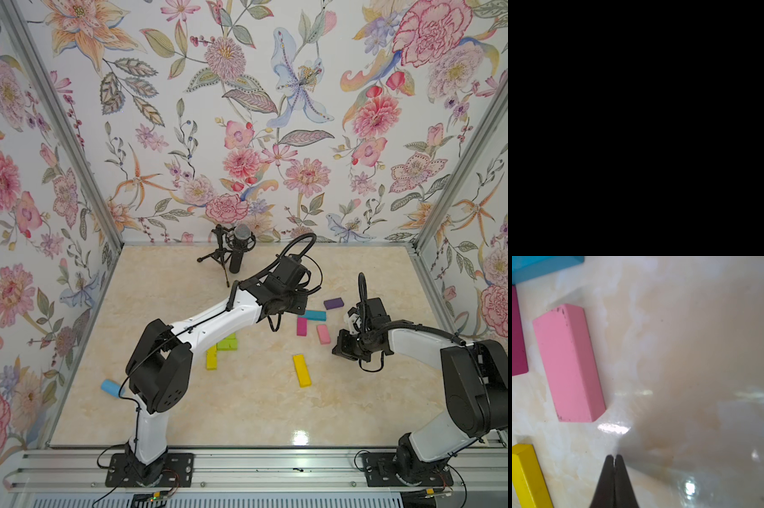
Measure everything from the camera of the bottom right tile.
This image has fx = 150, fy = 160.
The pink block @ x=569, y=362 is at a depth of 8.1cm.
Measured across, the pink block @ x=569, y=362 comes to 3.0cm.
